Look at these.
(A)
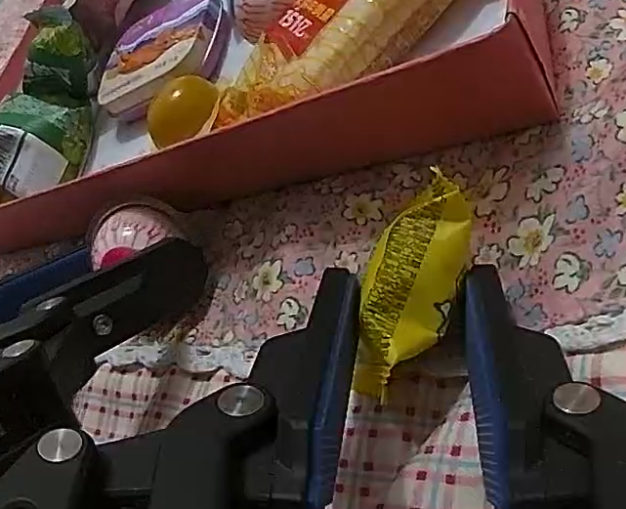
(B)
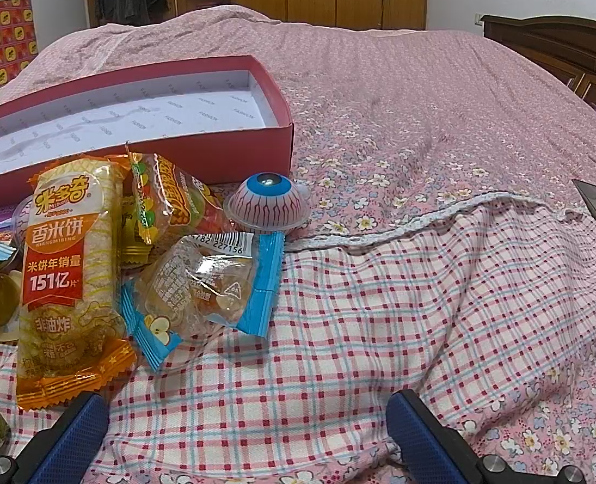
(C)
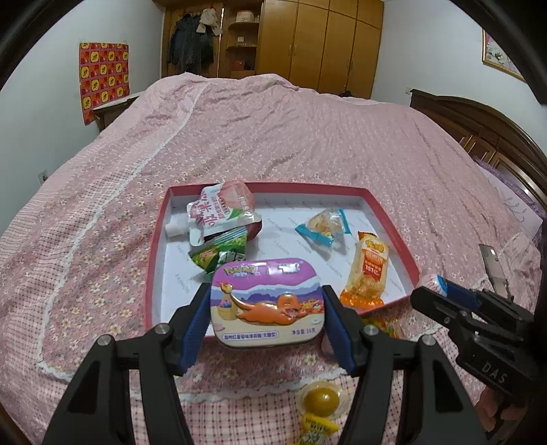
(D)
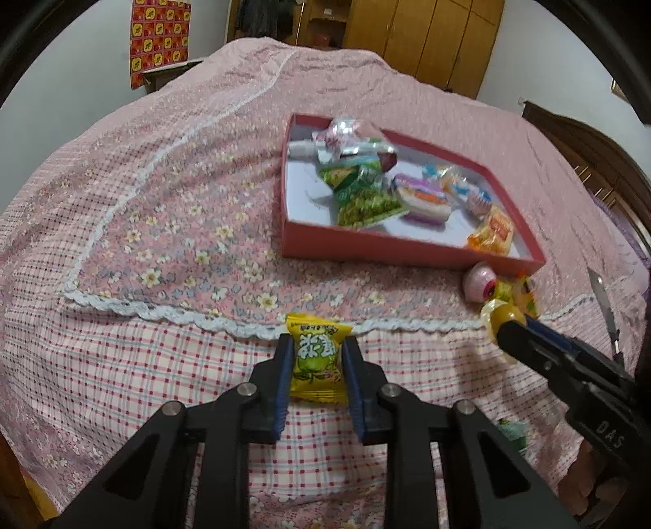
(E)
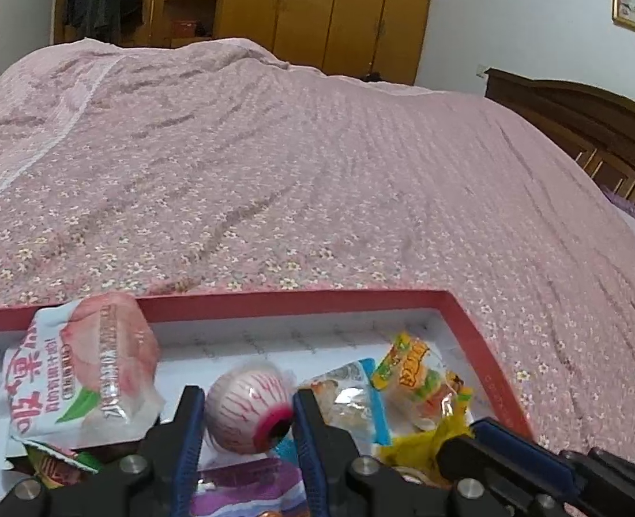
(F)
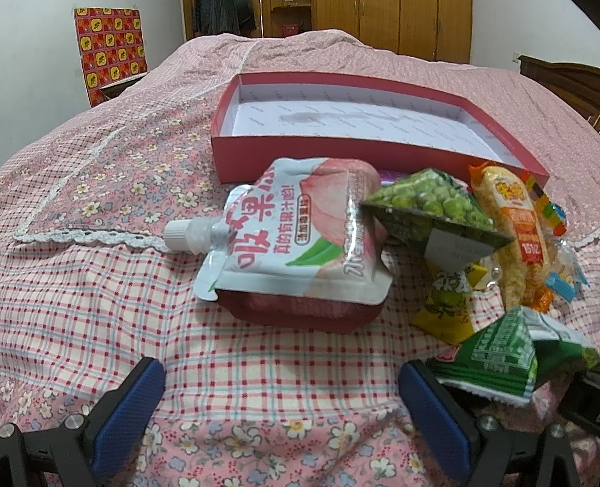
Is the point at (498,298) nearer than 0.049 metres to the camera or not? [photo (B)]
no
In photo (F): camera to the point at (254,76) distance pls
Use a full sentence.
The camera's distance to the point at (254,76) comes out to 0.242 metres.
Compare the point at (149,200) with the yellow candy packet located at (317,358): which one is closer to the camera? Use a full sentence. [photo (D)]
Between the point at (149,200) and the yellow candy packet located at (317,358), the one closer to the camera is the yellow candy packet located at (317,358).
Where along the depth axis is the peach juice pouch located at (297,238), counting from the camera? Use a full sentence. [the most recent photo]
The peach juice pouch located at (297,238) is at a depth of 0.078 metres.
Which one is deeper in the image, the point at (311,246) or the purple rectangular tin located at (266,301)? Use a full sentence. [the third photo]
Looking at the purple rectangular tin located at (266,301) and the point at (311,246), the one further back is the point at (311,246).
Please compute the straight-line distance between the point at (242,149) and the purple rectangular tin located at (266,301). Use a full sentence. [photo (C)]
The distance from the point at (242,149) to the purple rectangular tin located at (266,301) is 0.415 metres.
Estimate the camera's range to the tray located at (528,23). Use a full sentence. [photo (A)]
The image puts the tray located at (528,23) at a depth of 0.109 metres.
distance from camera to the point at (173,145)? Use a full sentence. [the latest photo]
The point at (173,145) has a depth from the camera of 0.179 metres.
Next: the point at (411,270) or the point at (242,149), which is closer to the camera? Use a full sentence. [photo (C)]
Between the point at (411,270) and the point at (242,149), the one more in the foreground is the point at (411,270).
